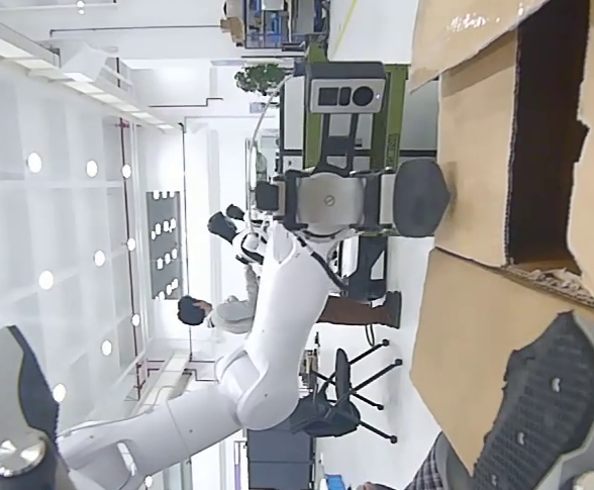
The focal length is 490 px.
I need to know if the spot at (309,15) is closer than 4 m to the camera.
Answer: no
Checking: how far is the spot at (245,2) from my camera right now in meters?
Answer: 5.6 m
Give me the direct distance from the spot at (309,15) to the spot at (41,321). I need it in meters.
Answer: 4.6 m
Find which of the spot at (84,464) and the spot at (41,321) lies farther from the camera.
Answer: the spot at (41,321)
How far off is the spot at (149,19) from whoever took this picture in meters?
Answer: 5.7 m
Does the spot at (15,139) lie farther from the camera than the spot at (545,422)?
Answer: yes
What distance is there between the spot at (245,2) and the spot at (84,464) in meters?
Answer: 5.8 m
